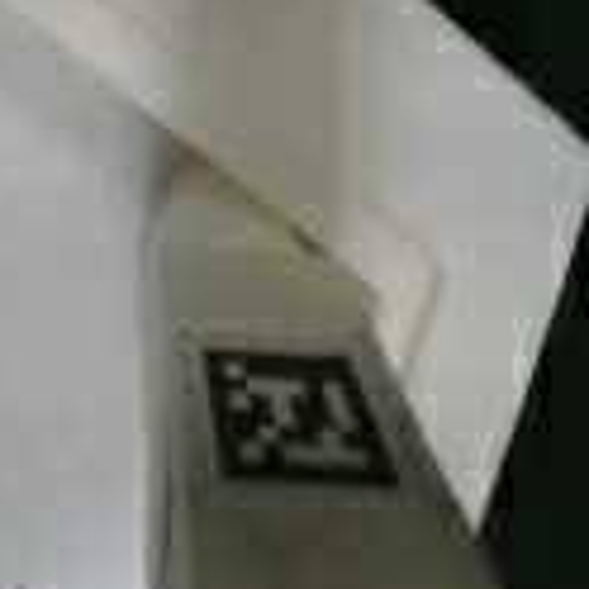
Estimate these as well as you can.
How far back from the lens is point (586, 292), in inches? approximately 7 in
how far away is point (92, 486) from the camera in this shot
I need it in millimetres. approximately 157 mm
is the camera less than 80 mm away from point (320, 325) no
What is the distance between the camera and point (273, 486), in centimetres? approximately 8 cm
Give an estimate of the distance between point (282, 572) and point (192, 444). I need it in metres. approximately 0.02 m
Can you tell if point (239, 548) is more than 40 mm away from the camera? yes
